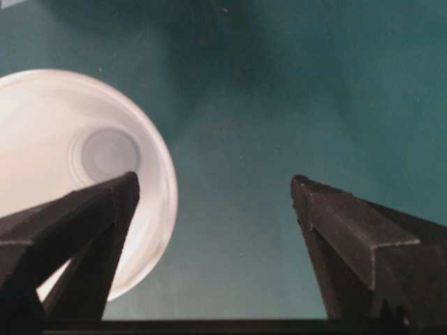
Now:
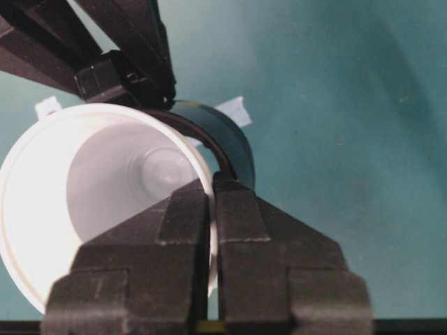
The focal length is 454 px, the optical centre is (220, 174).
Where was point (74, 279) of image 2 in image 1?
on the gripper
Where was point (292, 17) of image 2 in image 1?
out of view
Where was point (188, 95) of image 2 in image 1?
out of view
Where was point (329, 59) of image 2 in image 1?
out of view
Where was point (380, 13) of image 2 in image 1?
out of view
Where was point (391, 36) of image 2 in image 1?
out of view
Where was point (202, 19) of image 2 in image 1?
out of view
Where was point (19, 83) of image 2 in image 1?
out of view
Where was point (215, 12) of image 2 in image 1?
out of view
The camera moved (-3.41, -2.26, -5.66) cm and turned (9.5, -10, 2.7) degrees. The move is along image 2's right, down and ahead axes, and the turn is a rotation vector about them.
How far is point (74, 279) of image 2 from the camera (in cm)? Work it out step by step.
Match in image 1: it moves with the camera, so can't triangulate
Depth by eye ≈ 8.4 cm
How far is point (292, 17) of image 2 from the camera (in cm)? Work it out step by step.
Match in image 1: out of view, so can't triangulate
Depth by eye ≈ 27.1 cm
